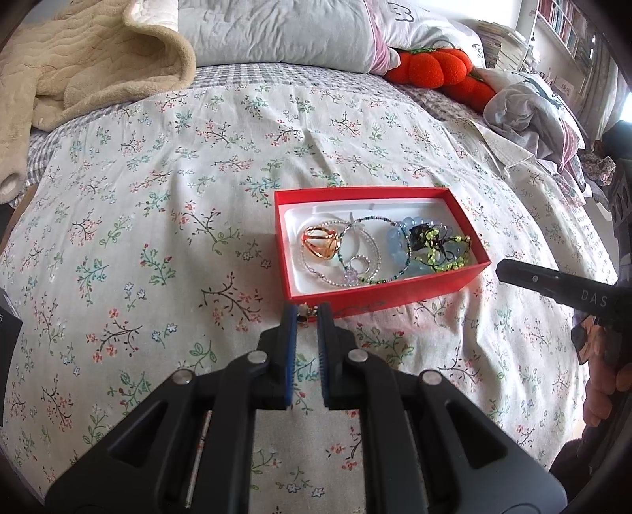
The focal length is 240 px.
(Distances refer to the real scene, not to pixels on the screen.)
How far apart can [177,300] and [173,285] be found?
15 millimetres

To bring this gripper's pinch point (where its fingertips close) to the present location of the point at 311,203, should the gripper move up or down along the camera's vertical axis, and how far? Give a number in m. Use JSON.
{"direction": "up", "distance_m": 0.073}

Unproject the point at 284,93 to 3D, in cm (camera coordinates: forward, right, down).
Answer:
(36.3, -3.7, -27.2)

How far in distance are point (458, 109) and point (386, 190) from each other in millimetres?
615

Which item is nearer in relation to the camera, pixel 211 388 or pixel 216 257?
pixel 211 388

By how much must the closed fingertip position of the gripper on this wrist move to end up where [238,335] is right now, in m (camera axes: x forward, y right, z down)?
(0.036, -0.049, 0.029)

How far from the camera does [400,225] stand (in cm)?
18.6

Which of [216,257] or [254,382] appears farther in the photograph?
[216,257]

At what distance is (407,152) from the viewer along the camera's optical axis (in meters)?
0.378

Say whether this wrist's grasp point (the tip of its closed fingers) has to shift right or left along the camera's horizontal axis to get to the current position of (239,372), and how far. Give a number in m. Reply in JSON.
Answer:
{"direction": "left", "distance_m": 0.020}

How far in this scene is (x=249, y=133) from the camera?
0.341m

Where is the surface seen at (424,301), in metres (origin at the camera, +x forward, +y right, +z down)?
(0.206, 0.111, 0.048)

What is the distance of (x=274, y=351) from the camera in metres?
0.081

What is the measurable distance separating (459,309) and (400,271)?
3.63 inches

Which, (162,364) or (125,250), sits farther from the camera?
(125,250)

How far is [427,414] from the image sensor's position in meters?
0.050

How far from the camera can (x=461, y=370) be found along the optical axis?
16.5 cm

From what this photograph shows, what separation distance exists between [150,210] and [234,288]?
139mm

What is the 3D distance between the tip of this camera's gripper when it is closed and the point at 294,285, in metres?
0.036

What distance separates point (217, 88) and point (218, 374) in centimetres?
43.5

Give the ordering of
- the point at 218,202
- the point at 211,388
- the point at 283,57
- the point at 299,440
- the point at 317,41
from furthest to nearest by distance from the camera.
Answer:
the point at 283,57, the point at 317,41, the point at 218,202, the point at 299,440, the point at 211,388

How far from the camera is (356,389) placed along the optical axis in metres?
0.066

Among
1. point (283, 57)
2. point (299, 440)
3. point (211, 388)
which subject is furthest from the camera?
point (283, 57)

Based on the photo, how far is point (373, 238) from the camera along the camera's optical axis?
0.197 meters

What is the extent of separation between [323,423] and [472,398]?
0.437ft

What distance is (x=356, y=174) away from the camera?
28.9 centimetres

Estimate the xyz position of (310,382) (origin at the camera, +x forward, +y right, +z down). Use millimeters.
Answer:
(161, 4, 98)
